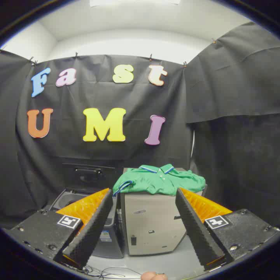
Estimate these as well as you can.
viewer distance to the beige box-shaped cabinet at 151,223:
493 millimeters.
the green polo shirt at 160,180 → pixel 130,95 length:
840 millimeters.
pixel 64,105 depth value:
941 millimeters.
the green polo shirt at 160,180 z distance from camera:
558 millimeters.
